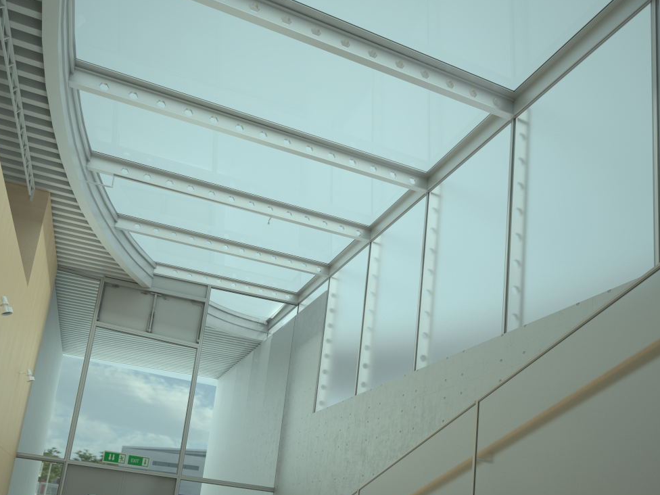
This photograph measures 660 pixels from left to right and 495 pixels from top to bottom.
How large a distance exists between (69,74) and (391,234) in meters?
4.61

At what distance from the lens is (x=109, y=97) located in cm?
703

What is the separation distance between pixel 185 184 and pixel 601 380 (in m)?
7.31

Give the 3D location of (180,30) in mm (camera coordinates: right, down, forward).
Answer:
(-1468, -2032, 6485)

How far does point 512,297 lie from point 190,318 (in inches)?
293

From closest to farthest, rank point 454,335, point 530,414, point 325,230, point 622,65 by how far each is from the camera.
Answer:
point 530,414
point 622,65
point 454,335
point 325,230

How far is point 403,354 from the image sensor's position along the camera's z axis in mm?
7603

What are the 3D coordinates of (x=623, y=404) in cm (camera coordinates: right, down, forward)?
(124, 64, 235)

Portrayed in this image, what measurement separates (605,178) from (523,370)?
2.89 metres

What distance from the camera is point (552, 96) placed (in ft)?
21.1

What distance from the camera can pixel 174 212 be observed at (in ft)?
32.3

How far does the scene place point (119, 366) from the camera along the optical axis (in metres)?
10.6

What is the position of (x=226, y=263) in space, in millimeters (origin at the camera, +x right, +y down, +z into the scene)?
(-2020, 316, 11547)

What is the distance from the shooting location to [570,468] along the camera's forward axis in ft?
8.08

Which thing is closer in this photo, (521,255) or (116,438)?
(521,255)

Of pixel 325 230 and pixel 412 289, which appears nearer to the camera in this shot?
pixel 412 289

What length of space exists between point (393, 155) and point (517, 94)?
5.63ft

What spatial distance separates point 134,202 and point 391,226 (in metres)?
4.05

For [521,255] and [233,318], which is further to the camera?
[233,318]

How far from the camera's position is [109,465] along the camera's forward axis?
384 inches

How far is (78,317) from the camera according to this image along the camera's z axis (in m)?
10.7

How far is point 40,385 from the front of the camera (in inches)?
392

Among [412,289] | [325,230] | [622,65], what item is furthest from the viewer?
[325,230]
